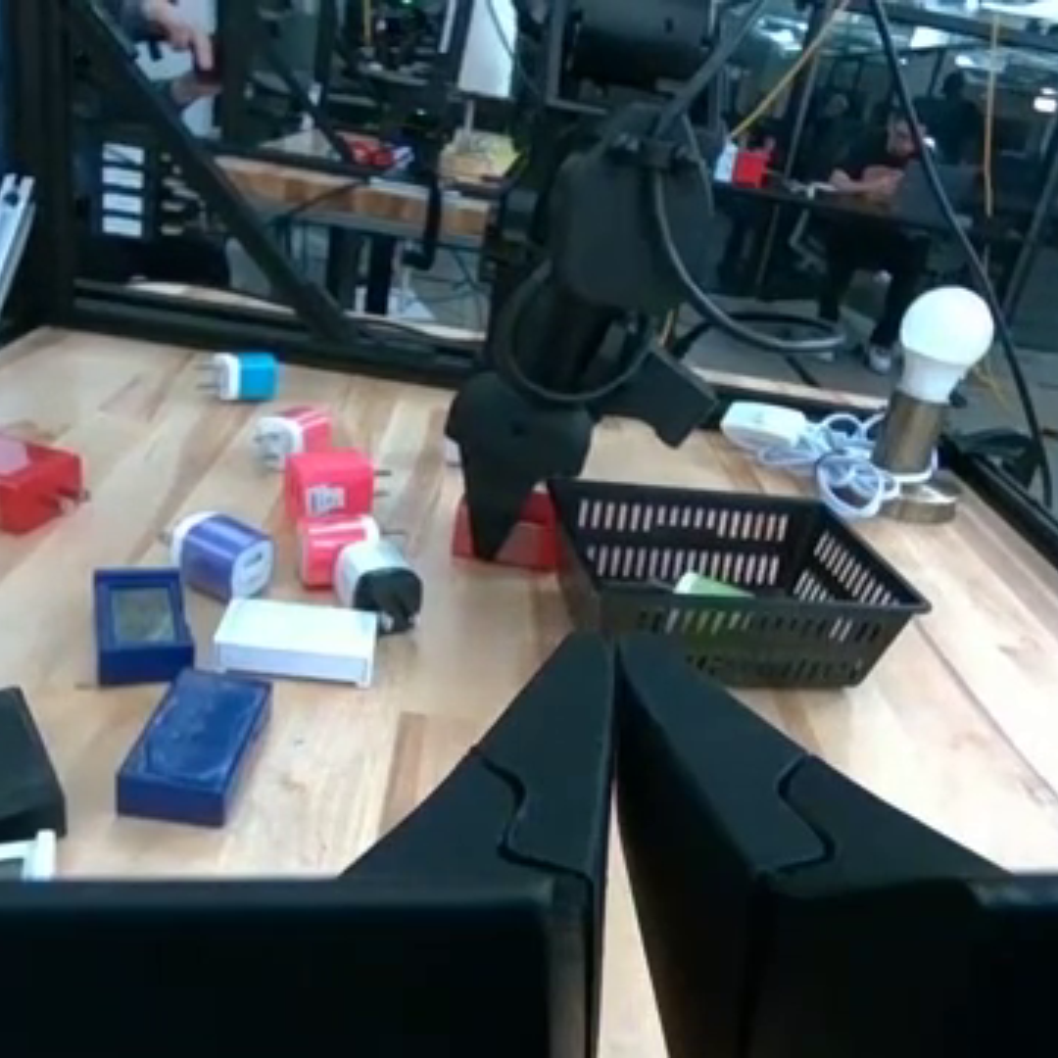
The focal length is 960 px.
Question: Hey, the place where the white box at x=292, y=642 is: how would the blue clock at x=142, y=633 have to move to get there, in the camera's left/right, up/down and forward/back?
Answer: 56 mm to the right, 4 mm down, 10 mm forward

Question: Is the gripper opening of 14 mm too narrow to fit around the blue clock? Yes or no?
Answer: yes

